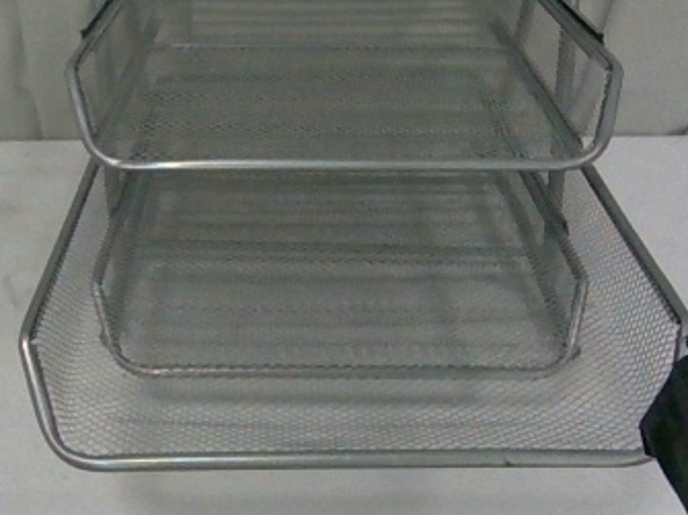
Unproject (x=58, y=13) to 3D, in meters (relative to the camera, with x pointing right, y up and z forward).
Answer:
(-0.222, 0.191, 0.606)

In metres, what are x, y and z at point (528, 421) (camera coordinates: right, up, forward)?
(0.070, -0.063, 0.334)

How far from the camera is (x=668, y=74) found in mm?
697

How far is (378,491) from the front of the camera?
419mm

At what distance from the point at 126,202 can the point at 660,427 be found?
1.267 ft

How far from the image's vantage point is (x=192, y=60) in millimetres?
650

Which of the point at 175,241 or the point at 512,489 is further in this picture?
the point at 175,241

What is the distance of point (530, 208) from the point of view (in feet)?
1.724

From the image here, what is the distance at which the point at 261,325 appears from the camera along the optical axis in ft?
1.669

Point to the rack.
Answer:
(341, 117)

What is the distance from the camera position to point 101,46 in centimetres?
41.8

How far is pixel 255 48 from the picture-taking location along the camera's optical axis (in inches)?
25.85

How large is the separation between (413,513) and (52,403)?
19.2cm

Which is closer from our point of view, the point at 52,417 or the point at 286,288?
the point at 52,417

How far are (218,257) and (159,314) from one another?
69 millimetres

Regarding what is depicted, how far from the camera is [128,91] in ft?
1.422

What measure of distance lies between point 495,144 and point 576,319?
17.3cm

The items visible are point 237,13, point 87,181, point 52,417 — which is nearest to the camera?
point 52,417
